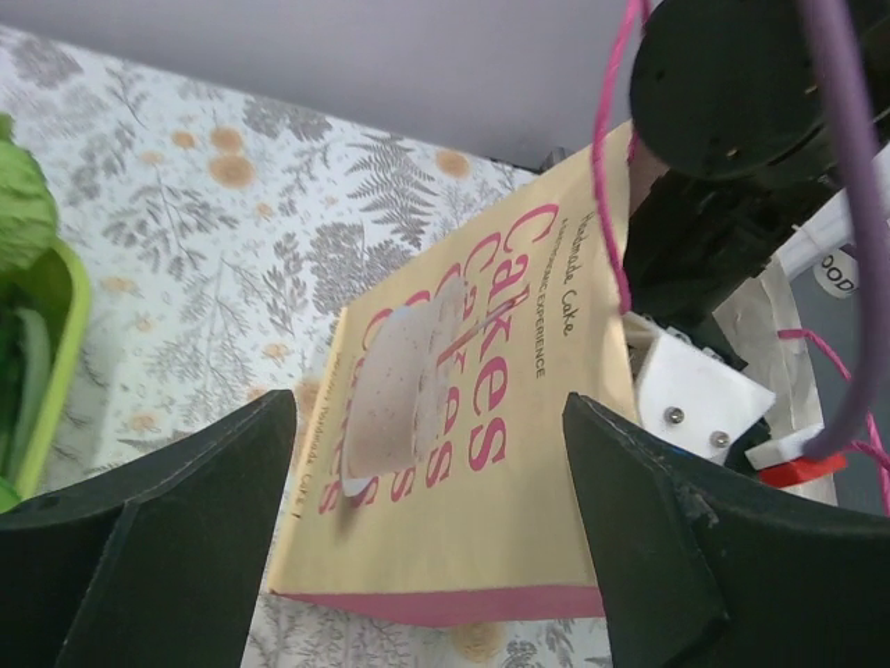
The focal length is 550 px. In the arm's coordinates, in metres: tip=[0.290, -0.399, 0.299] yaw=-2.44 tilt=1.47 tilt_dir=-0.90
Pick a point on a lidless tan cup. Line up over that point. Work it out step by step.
Lidless tan cup: pixel (394, 423)
Spot straight below the gripper: (330, 548)
Gap right in the image ≈ 0.020 m
Gap up in the image ≈ 0.053 m
Image right, in the arm's axes = (cos(yaw), sin(yaw)) = (cos(-2.44), sin(-2.44)) = (-0.764, -0.645)
Image up, in the arm's axes = (-sin(yaw), cos(yaw)) = (0.645, -0.764)
Move = gap right × image right + gap up × image up = 0.020 × (-0.764, -0.645) + 0.053 × (0.645, -0.764) = (0.019, -0.053) m
Goal = tip + move = (0.290, -0.399) + (0.019, -0.053) = (0.309, -0.452) m
Length of the move = √(0.019² + (-0.053)²) = 0.056 m
Already lined up (within 0.02 m)? 0.056 ≥ 0.02, so no
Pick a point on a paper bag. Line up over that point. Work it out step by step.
Paper bag: pixel (465, 536)
Spot straight below the gripper: (330, 548)
Gap right in the image ≈ 0.034 m
Gap up in the image ≈ -0.017 m (measured parallel to the ground, though from here the point appears above the landing spot)
Image right, in the arm's axes = (cos(yaw), sin(yaw)) = (cos(-2.44), sin(-2.44)) = (-0.764, -0.645)
Image up, in the arm's axes = (-sin(yaw), cos(yaw)) = (0.645, -0.764)
Move = gap right × image right + gap up × image up = 0.034 × (-0.764, -0.645) + (-0.017) × (0.645, -0.764) = (-0.037, -0.009) m
Goal = tip + move = (0.290, -0.399) + (-0.037, -0.009) = (0.253, -0.408) m
Length of the move = √((-0.037)² + (-0.009)²) = 0.038 m
Already lined up (within 0.02 m)? 0.038 ≥ 0.02, so no
